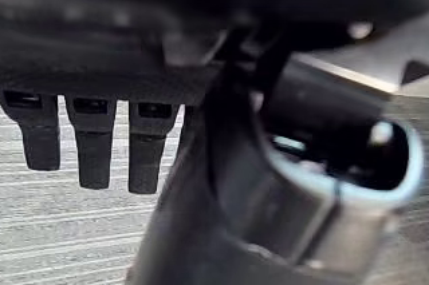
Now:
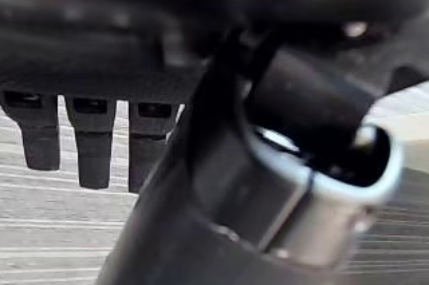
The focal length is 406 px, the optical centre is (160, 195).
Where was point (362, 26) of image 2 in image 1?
on the gripper
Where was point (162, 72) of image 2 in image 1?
on the gripper
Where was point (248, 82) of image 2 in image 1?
on the gripper
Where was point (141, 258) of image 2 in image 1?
on the gripper
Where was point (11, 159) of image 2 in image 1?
hidden
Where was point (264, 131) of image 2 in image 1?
on the gripper
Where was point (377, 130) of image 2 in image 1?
on the gripper
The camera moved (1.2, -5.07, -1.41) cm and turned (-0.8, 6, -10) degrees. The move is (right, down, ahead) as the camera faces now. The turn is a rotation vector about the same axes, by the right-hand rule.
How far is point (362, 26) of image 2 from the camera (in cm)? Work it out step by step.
Match in image 1: it moves with the camera, so can't triangulate
Estimated depth ≈ 5.1 cm
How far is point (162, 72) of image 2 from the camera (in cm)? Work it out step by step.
Match in image 1: it moves with the camera, so can't triangulate
Estimated depth ≈ 6.7 cm
